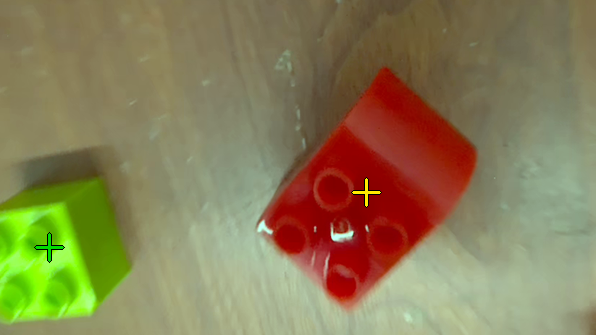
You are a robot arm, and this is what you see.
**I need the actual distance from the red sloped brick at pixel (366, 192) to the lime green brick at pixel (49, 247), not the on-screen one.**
9.1 centimeters

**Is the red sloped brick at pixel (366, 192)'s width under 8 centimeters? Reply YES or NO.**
YES

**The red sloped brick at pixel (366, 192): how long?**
4.8 centimeters

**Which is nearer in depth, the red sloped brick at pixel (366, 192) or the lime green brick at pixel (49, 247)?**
the red sloped brick

